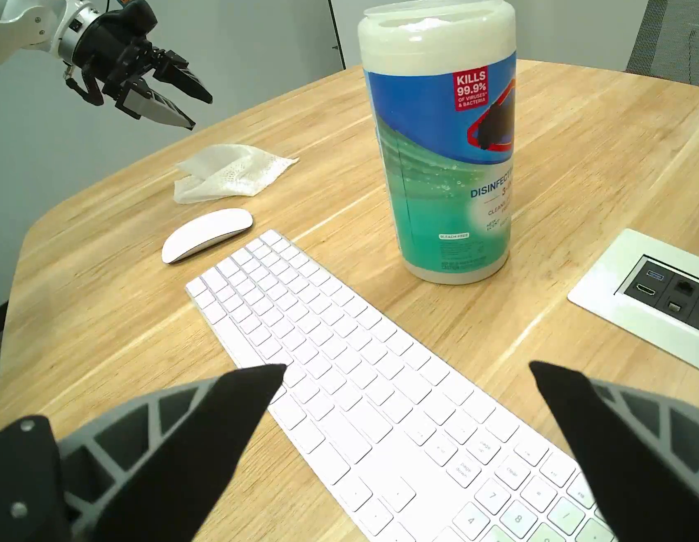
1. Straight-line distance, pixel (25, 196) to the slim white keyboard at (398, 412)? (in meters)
Close to 2.054 m.
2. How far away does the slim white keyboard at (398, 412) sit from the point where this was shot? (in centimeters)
I'd estimate 26.8 cm.
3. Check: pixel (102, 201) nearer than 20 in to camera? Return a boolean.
false
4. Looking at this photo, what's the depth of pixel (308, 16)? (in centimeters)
That's 195.9 cm.
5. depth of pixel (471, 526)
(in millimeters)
About 206 mm from the camera.
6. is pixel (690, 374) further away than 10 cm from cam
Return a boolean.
true
